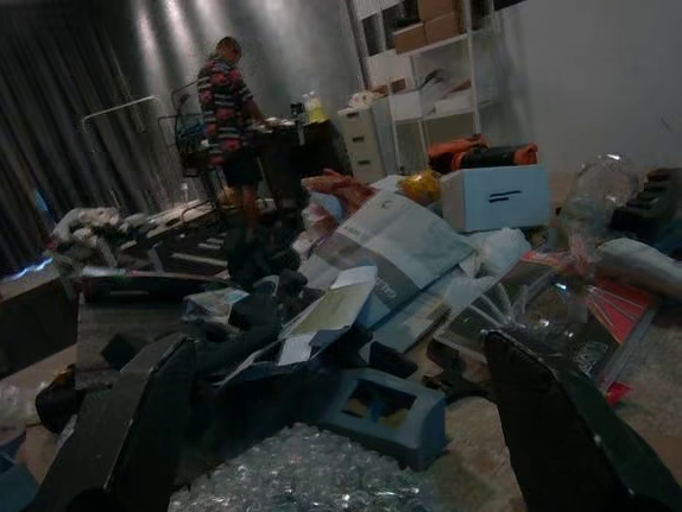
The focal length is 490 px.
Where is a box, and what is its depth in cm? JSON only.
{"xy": [504, 196], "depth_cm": 53.7}
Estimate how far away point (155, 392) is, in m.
0.08
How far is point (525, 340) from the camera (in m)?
0.10
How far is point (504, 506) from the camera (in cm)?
24.8
